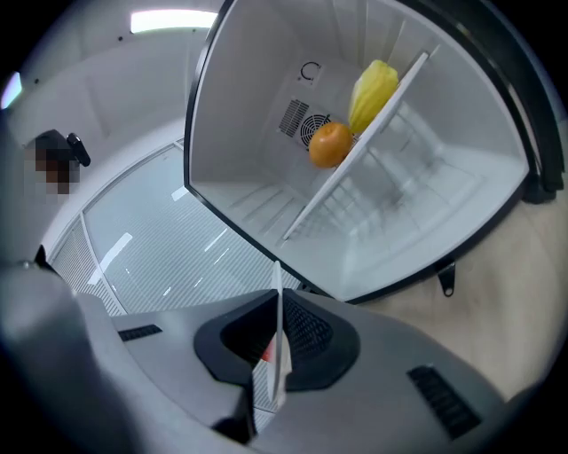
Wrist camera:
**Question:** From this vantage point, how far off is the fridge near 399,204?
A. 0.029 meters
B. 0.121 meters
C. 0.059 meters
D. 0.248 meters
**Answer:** D

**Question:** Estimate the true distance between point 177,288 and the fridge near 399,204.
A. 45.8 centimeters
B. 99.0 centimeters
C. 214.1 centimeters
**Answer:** B

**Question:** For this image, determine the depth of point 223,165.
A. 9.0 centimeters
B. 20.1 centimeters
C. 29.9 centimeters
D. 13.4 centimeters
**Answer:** C

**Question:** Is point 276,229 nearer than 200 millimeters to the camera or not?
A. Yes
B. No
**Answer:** B

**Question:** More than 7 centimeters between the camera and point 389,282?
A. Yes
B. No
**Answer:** A

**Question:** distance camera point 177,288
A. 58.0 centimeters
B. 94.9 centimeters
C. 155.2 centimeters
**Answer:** A

